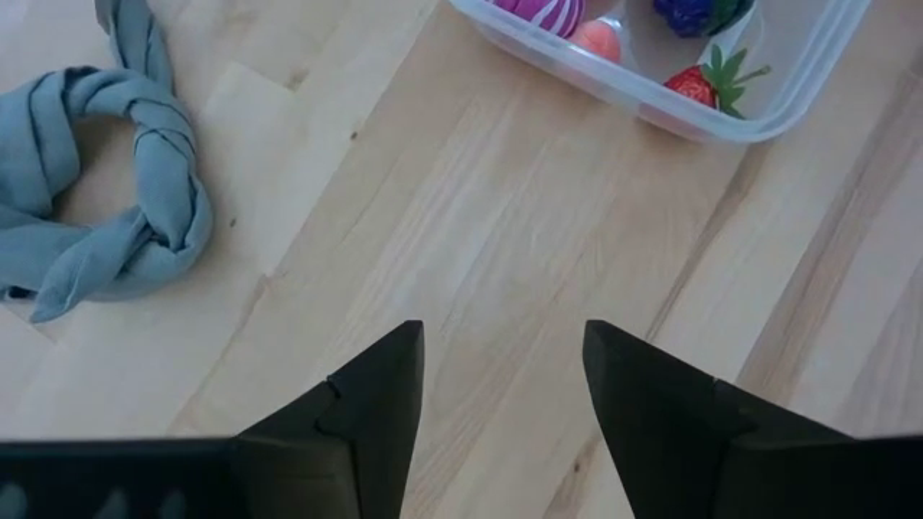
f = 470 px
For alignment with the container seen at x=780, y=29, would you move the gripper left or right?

right

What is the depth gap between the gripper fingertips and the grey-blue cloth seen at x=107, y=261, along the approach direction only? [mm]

111 millimeters

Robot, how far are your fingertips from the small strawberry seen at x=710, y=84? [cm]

17.8 centimeters

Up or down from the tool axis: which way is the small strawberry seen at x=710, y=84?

up

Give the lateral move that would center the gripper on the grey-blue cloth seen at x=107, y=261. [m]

0.182 meters to the left

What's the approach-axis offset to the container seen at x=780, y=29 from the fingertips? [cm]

17.5 centimeters

